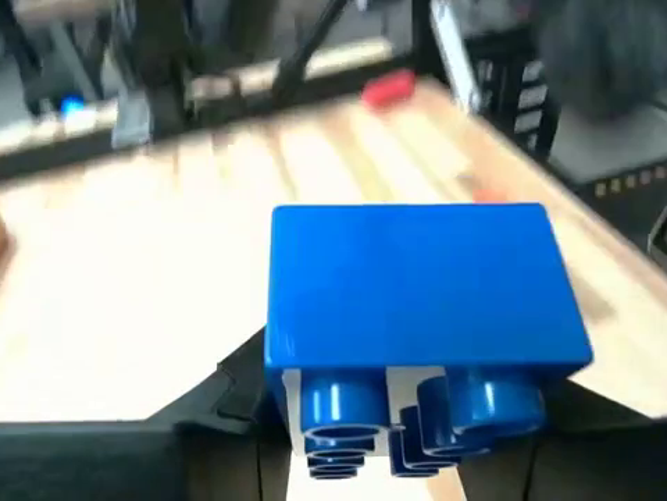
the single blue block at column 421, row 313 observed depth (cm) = 6.1
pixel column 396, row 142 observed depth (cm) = 53.3
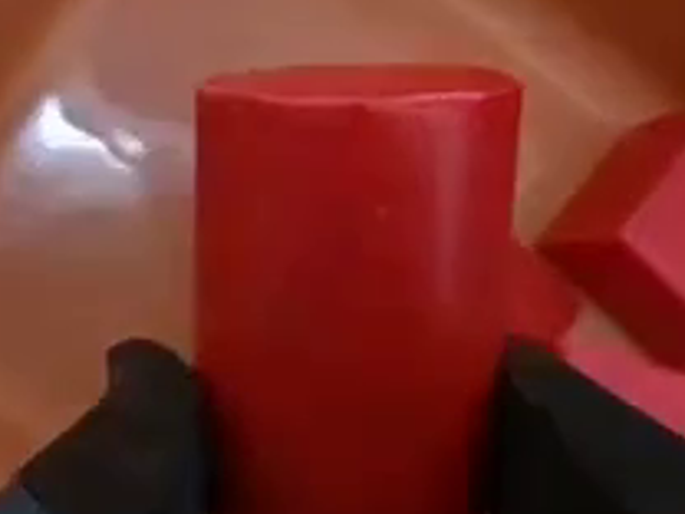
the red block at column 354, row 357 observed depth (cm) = 8.5
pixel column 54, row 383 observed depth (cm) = 18.8
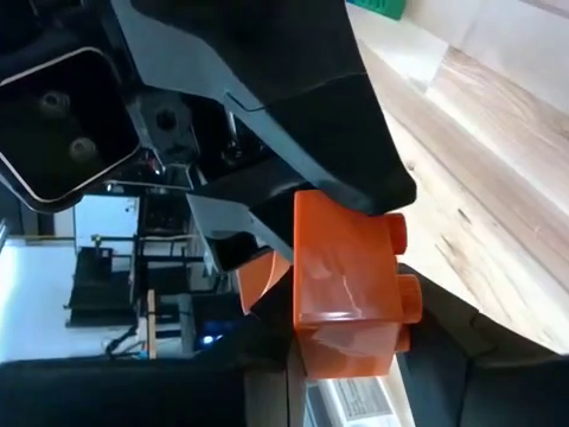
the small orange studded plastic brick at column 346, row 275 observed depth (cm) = 7.7
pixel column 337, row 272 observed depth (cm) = 7.7
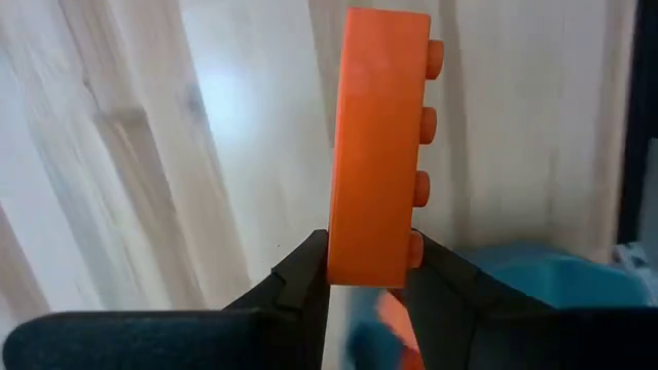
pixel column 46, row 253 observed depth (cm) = 27.3
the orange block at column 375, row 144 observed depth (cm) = 8.0
